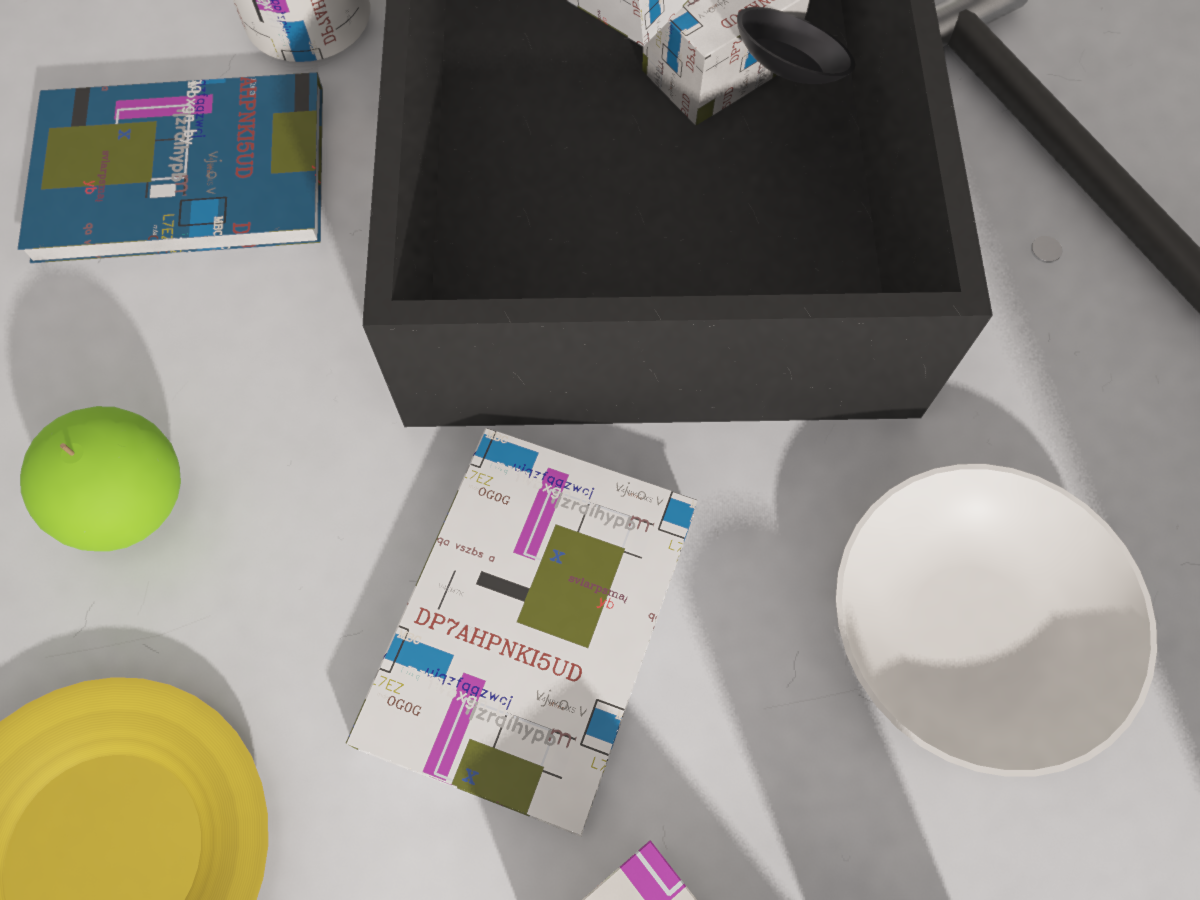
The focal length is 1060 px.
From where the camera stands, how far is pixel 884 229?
0.637 metres

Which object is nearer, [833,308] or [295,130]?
[833,308]

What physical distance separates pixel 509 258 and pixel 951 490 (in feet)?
0.964

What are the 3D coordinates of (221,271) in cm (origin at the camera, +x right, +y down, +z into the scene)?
(-23.3, -11.0, 65.1)

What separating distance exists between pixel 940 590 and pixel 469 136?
0.405 m

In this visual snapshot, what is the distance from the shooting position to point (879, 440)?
610 mm

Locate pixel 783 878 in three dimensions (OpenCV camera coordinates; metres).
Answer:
(0.090, 0.211, 0.520)

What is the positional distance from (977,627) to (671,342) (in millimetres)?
226

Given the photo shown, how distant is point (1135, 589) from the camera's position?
1.779 ft

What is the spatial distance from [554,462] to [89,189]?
0.345 m

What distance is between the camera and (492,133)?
0.688m

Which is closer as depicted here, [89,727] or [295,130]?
[89,727]

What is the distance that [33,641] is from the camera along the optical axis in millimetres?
563

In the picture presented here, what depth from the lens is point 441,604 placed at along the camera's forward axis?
548 mm

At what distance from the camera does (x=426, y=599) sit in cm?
54.9

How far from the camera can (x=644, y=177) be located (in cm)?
67.6

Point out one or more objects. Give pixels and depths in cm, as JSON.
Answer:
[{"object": "book", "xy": [526, 630], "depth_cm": 54.3}]
